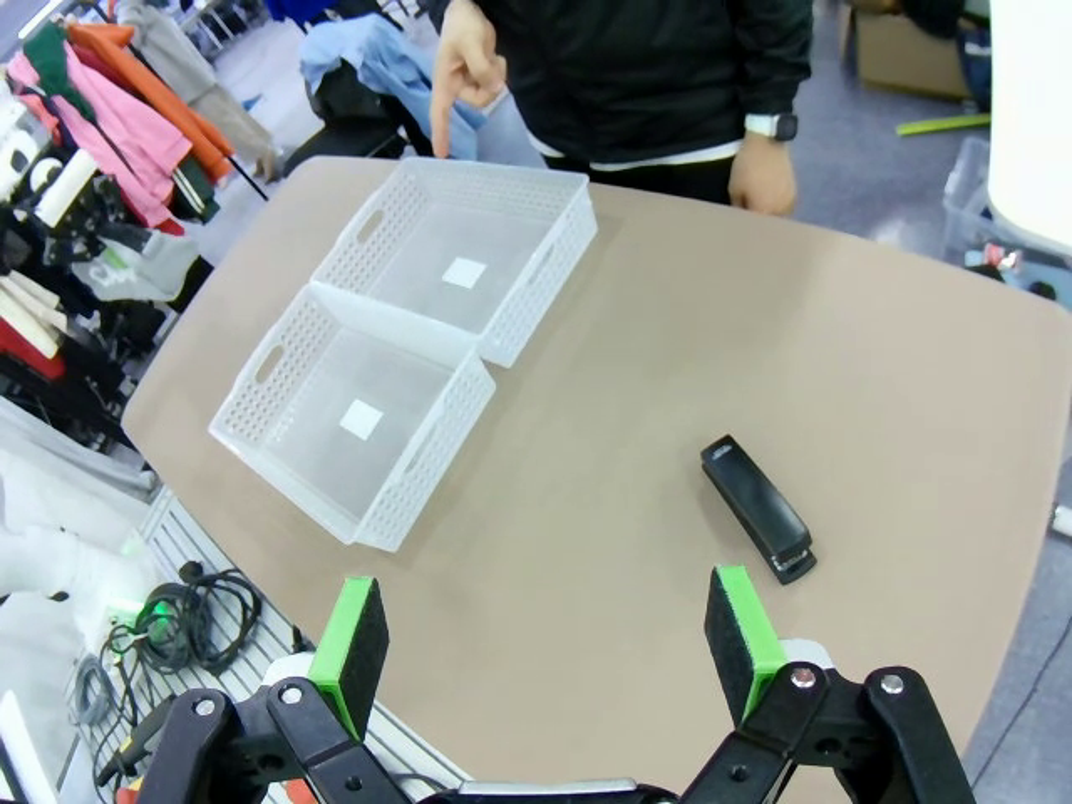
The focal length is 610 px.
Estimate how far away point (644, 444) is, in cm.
51.8
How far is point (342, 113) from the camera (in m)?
2.216
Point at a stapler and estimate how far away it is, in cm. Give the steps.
Position in the image: (757, 508)
Edge pixels: (739, 522), (779, 494)
Size in pixels = sqrt((779 - 739)**2 + (522 - 494)**2) = 49 px
True size ~ 3.4 cm
Distance from the camera = focal length * true size / size in pixels = 610 * 3.4 / 49 = 42.3 cm
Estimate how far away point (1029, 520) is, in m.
0.357
